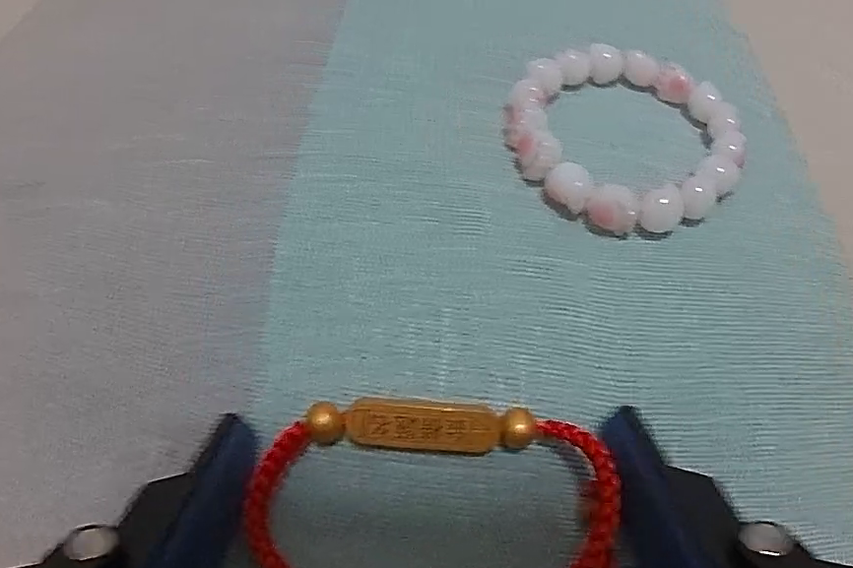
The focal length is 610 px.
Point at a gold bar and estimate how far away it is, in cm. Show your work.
Location: (373, 422)
Endpoints: (344, 420), (500, 430)
Size in the image = √((500 - 344)² + (430 - 420)²) = 156 px
Real size ≈ 2.9 cm
Distance from the camera = focal length · real size / size in the image = 610 · 2.9 / 156 = 11.3 cm
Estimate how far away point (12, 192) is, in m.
0.150
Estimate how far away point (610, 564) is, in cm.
10.0
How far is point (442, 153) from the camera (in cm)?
15.5
